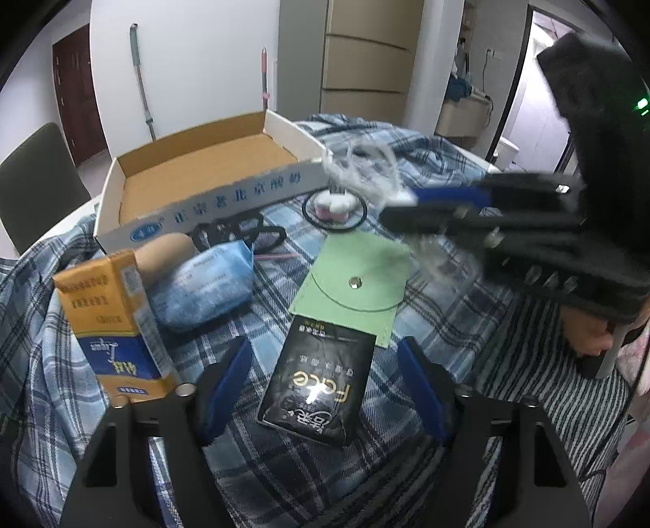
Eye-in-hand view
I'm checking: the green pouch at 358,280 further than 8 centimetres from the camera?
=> Yes
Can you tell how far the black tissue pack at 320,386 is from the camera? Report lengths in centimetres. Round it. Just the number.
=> 11
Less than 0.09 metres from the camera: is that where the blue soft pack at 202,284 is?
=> No
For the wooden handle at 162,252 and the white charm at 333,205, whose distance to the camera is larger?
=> white charm
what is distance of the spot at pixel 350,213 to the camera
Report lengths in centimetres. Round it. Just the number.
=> 24
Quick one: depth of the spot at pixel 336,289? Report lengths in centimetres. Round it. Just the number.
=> 17
